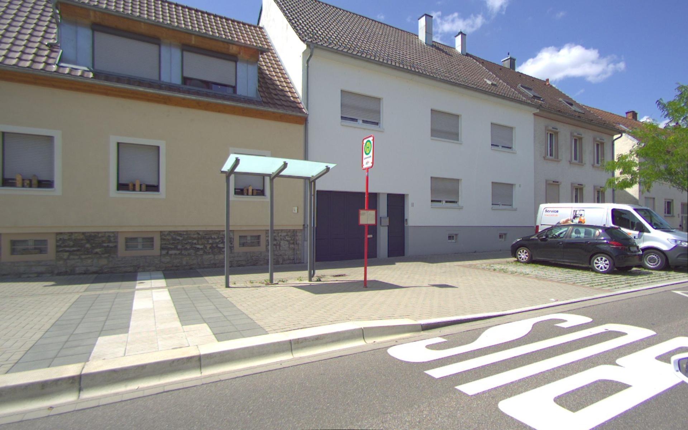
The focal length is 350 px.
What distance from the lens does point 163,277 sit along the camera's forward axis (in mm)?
9527

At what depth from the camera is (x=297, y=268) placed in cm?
1152

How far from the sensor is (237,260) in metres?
11.2

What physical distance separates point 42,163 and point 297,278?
707 centimetres

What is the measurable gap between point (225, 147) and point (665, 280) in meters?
13.2

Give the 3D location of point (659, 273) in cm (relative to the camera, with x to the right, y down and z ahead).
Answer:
(975, 168, 1099)

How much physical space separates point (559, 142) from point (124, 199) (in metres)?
21.9

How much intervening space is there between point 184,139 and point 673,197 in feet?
121

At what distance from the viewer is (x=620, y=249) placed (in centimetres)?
1064

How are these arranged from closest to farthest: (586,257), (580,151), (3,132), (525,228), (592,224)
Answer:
1. (3,132)
2. (586,257)
3. (592,224)
4. (525,228)
5. (580,151)

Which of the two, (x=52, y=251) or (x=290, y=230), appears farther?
(x=290, y=230)

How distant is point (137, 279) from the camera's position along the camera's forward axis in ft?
30.5

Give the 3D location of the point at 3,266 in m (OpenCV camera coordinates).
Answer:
(-8.28, 1.13, 8.50)

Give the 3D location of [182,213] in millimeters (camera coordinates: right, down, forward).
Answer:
(-4833, -118, 10383)

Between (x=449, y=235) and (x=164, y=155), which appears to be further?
(x=449, y=235)

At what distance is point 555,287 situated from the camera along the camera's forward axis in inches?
338

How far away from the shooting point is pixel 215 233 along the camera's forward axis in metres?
10.9

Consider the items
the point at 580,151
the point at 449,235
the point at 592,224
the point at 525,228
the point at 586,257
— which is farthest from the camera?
the point at 580,151

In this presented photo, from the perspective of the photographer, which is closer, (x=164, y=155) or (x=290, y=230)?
(x=164, y=155)

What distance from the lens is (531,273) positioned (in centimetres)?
1076

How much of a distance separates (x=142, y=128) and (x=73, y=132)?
1.56 meters

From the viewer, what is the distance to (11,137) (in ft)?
28.0

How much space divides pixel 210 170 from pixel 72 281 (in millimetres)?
4455
